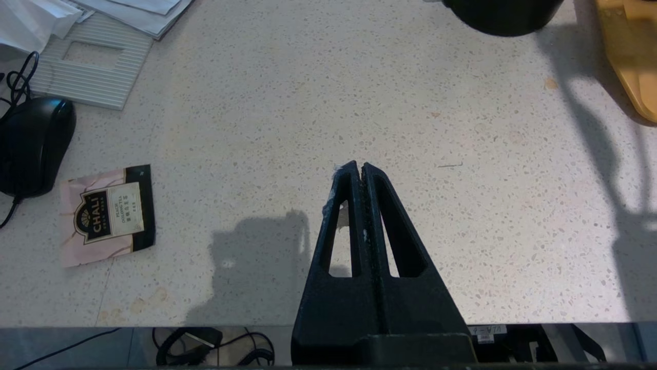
how far between the black mouse seen at 34,144 and the tea sachet seen at 108,213
Tell me briefly.
=> The distance is about 11.1 centimetres.
how far is point 303,59 from point 220,78 in real life
Tell me briefly.
=> Around 9.9 centimetres, point to point.
How far are point 647,252 and point 604,134 from each other? Tell me briefly.
=> approx 12.3 centimetres
Please give distance of point 386,115 from point 489,87. Tell me briefly.
=> About 12.1 centimetres.
Where along the depth axis is the tea sachet seen at 108,213, counting from the camera? Tell me briefly.
=> 33.9 centimetres.
Given 17 centimetres, is the black mouse seen at 34,144 nearer the camera than that?
=> Nope
is the camera less than 80 centimetres away from point 647,252
=> Yep
Can you tell how far point 153,98 is from the camera? Tell me briefly.
=> Its depth is about 38.2 centimetres.
